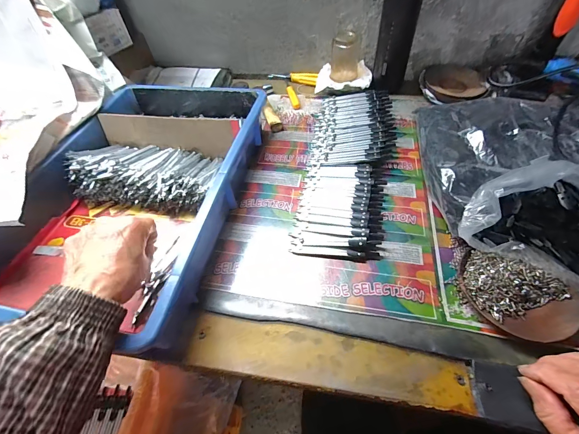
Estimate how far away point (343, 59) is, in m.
0.557
